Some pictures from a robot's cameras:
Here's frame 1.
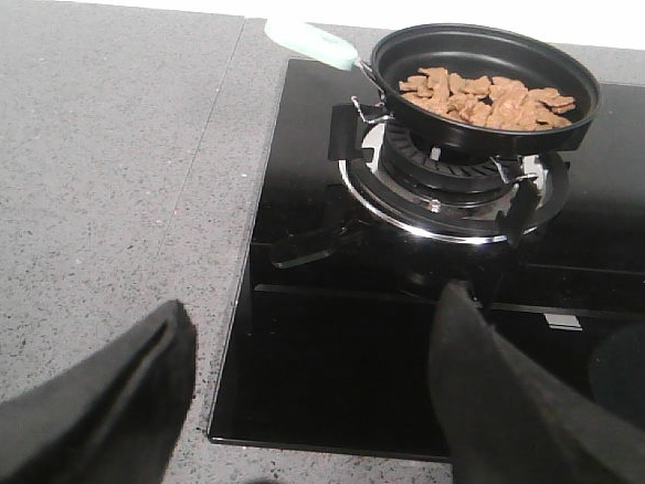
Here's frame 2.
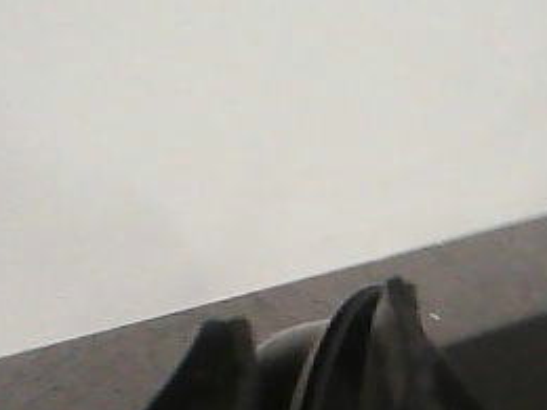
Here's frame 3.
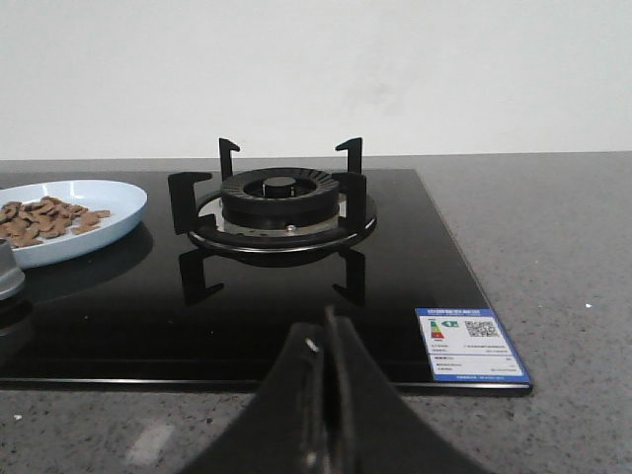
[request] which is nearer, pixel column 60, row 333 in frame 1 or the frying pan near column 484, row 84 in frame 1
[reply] Pixel column 60, row 333 in frame 1
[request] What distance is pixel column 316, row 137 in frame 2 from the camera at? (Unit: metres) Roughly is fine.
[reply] About 0.63 metres
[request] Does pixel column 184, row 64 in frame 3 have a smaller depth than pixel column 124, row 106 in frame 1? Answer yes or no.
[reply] No
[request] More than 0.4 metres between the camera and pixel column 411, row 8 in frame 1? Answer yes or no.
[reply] Yes
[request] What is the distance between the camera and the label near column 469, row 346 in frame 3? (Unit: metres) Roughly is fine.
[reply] About 0.27 metres
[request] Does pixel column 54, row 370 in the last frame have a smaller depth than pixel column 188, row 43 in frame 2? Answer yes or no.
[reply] Yes
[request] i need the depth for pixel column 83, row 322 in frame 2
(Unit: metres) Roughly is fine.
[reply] About 0.61 metres
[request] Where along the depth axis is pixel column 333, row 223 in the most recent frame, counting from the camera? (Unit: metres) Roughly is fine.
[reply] About 0.42 metres
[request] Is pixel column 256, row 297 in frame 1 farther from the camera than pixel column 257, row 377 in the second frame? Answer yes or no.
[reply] Yes
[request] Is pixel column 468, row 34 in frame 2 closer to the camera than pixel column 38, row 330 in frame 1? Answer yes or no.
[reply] No
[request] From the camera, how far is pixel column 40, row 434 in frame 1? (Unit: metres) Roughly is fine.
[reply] About 0.07 metres
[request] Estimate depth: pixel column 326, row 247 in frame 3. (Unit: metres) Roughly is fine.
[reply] About 0.39 metres
